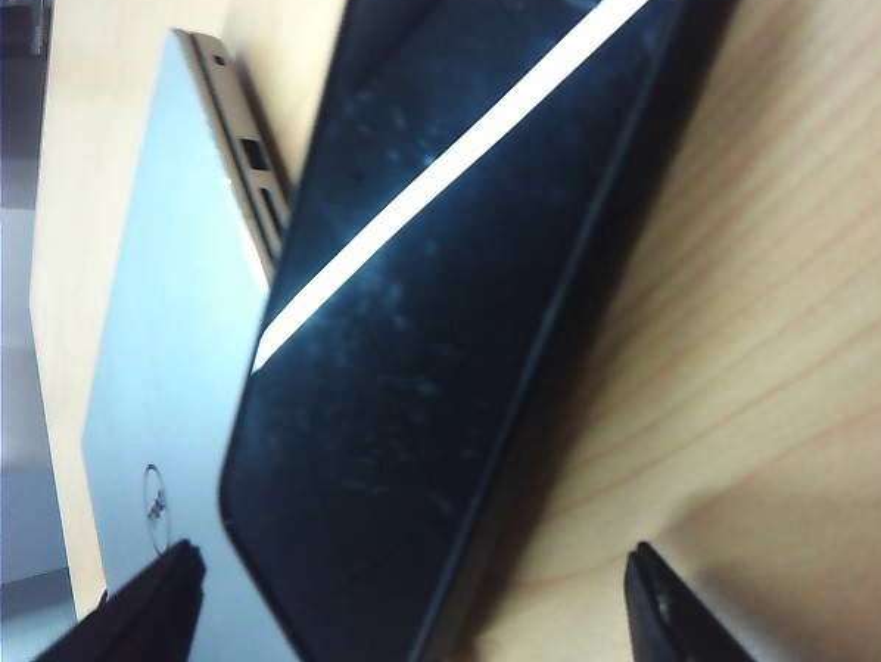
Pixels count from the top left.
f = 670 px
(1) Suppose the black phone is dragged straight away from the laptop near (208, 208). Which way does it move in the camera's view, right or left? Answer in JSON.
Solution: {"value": "right"}
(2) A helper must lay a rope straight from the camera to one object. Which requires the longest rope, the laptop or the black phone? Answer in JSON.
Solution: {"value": "the laptop"}
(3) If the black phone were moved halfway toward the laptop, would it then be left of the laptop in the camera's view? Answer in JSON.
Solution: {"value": "no"}
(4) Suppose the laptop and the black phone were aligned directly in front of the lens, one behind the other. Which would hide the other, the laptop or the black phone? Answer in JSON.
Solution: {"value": "the black phone"}
